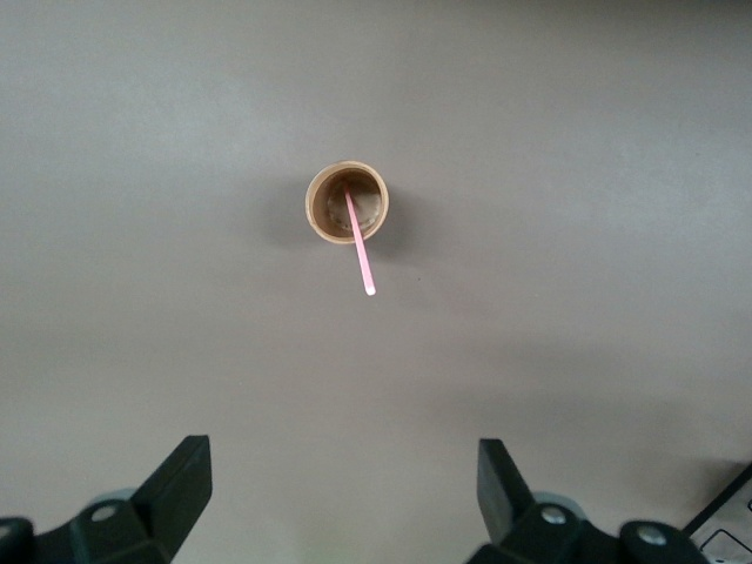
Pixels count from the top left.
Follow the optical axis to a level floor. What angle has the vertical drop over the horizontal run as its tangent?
81°

